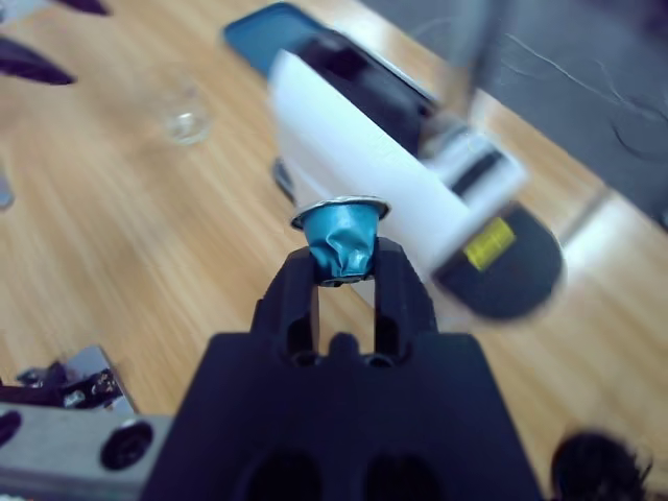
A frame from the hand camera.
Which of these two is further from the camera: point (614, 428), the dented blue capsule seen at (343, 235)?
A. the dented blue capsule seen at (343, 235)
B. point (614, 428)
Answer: B
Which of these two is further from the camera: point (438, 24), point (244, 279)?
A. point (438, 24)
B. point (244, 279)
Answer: A
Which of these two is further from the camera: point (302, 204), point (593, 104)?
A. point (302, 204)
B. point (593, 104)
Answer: B
